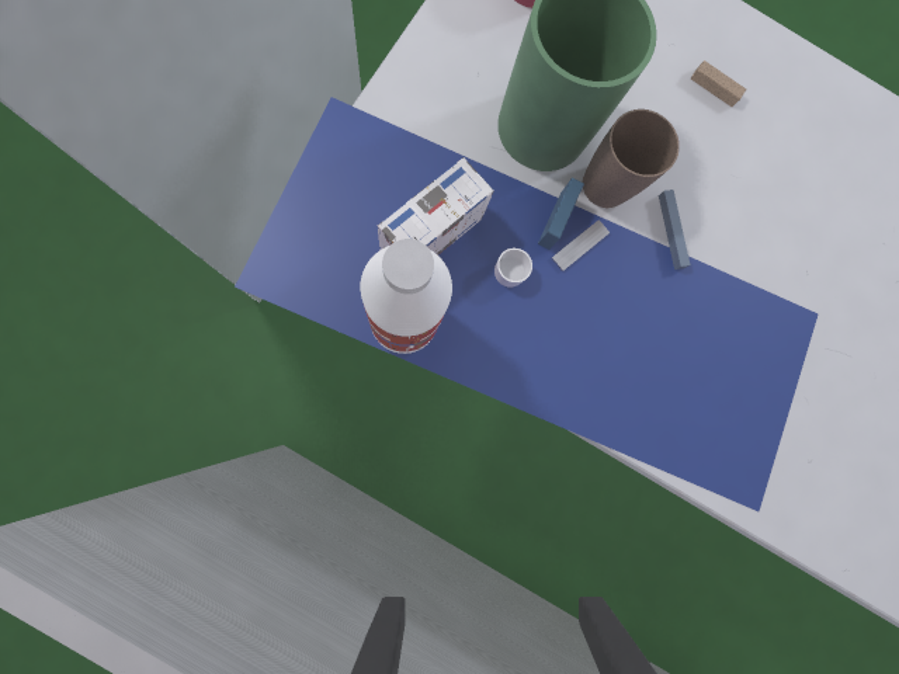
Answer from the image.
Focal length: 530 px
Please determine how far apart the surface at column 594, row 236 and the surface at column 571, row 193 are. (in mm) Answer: 55
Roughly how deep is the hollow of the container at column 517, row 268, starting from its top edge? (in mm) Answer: 21
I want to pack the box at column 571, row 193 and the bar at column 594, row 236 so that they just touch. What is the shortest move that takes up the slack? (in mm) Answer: 8
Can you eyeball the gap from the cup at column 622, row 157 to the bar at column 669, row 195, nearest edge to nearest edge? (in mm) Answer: 29
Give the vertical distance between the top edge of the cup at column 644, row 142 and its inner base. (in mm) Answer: 82
